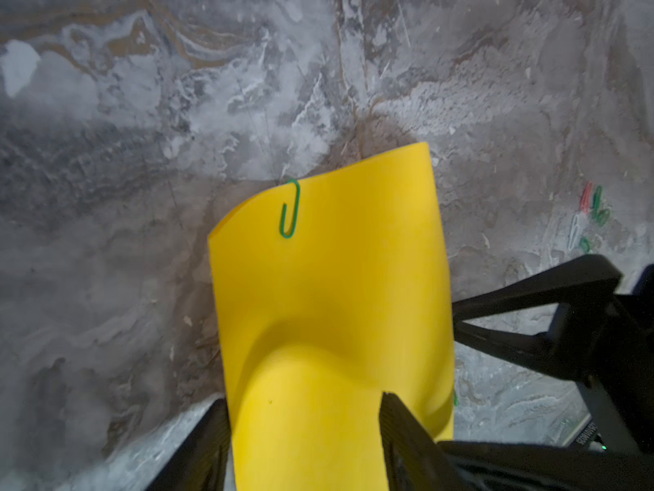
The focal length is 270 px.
Could you tell me how far apart the spot at (x=154, y=46) and the spot at (x=491, y=174) really are (mm)? -> Approx. 177 mm
Could you tell me how far apart the spot at (x=175, y=207) and the spot at (x=162, y=346) really are (mm)? -> Approx. 44 mm
Could you tell me how far apart the spot at (x=524, y=422) and the spot at (x=435, y=154) really are (mm)? -> Approx. 241 mm
Taking the spot at (x=154, y=46) as the closer one, how much farther is the spot at (x=581, y=242) (mm)? -> Approx. 174 mm
